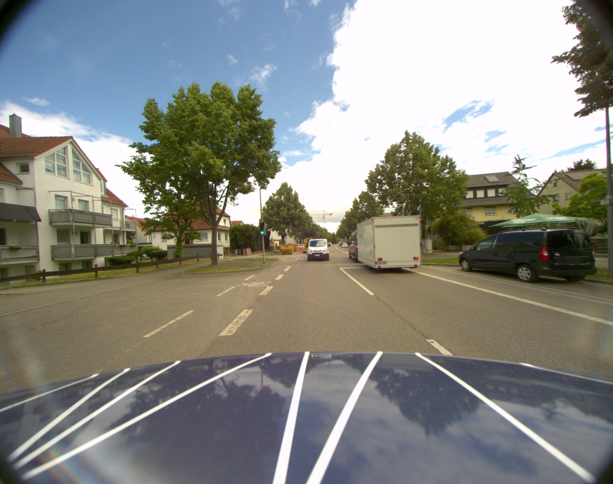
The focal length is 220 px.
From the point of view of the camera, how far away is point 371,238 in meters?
10.5

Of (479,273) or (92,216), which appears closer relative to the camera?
(479,273)

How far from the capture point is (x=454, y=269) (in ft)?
39.9

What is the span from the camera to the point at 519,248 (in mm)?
7475

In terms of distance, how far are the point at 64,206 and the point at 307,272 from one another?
70.0 feet

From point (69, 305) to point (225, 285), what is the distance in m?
4.60

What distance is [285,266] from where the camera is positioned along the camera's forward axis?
1602cm

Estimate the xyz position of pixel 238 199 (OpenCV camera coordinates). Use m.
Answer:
(-5.66, -3.65, 17.58)

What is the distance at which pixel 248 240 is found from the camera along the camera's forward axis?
3225cm

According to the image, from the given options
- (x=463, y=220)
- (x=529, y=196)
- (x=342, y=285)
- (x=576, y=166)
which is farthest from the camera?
(x=576, y=166)

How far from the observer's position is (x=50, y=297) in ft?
25.1

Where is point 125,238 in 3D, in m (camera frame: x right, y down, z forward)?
(-21.09, -0.74, 24.94)

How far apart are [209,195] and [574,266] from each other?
17291 millimetres

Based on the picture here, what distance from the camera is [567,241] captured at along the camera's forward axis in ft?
23.1

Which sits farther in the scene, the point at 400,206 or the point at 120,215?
the point at 120,215

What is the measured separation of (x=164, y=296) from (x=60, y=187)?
18741mm

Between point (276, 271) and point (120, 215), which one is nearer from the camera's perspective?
point (276, 271)

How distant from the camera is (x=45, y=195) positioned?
16.1 m

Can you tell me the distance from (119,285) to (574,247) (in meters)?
17.3

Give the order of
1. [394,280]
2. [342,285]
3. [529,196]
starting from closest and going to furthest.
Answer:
[342,285], [394,280], [529,196]

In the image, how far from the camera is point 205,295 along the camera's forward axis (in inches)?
297

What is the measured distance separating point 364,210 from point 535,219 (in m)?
25.4

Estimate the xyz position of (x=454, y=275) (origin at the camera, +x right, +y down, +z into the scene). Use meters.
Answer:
(6.67, 1.44, 9.79)
